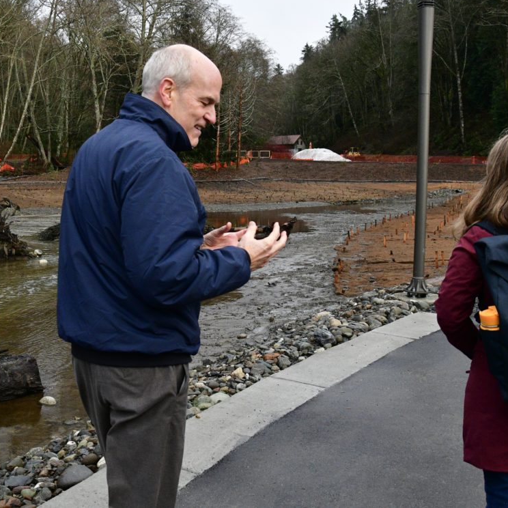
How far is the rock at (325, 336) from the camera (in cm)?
693.2
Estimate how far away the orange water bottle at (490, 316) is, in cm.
225.4
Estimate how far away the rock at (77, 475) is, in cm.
394.9
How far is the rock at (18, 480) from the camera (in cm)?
406.6
